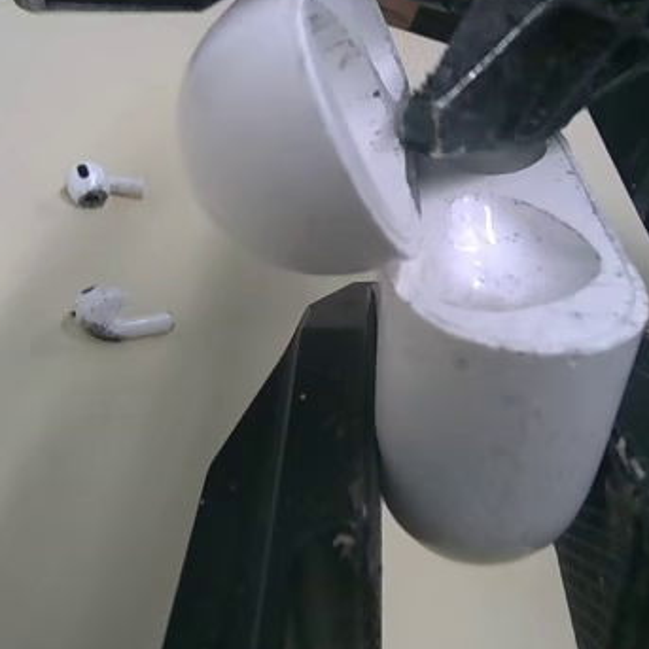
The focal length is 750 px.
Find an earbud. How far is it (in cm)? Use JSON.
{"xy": [97, 309], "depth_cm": 22.4}
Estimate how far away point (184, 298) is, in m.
0.252
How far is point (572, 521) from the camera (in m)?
0.069
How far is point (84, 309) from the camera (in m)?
0.223
